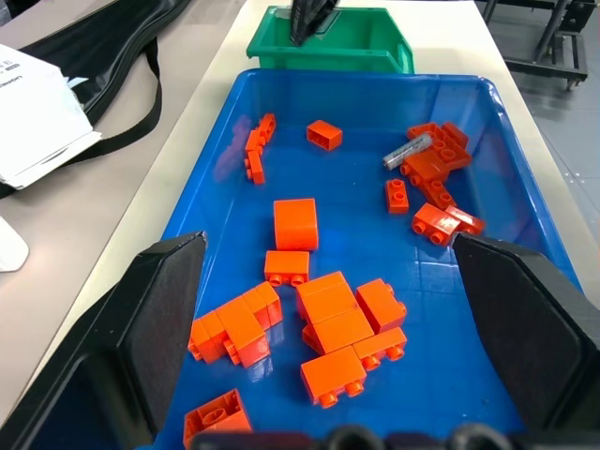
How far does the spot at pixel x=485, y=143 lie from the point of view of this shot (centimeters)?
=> 30.2 centimeters from the camera.
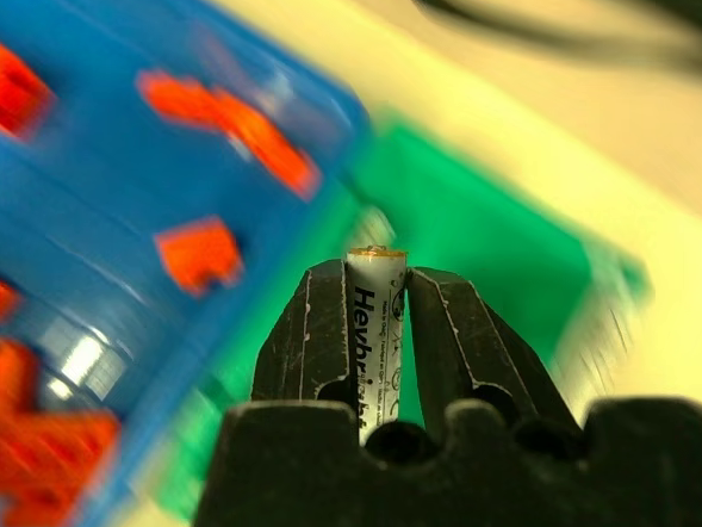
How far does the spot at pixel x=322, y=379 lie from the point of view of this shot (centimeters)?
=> 6.2 centimeters from the camera.
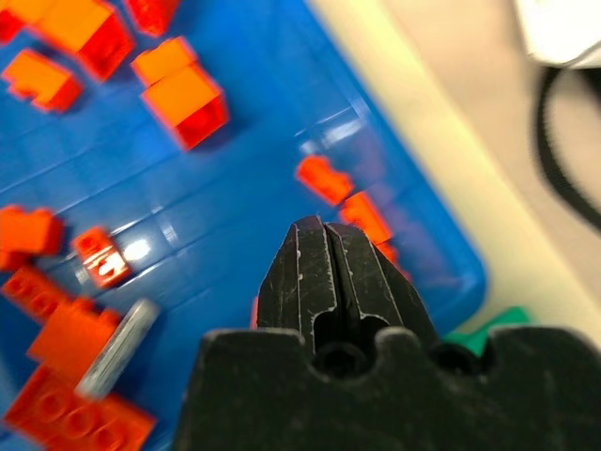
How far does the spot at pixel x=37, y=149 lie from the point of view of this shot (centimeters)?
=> 20.3 centimeters from the camera.
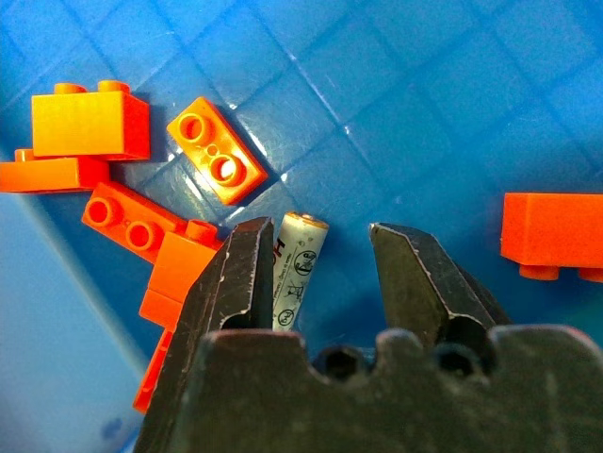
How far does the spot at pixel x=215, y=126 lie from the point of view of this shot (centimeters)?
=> 11.4 centimeters from the camera.
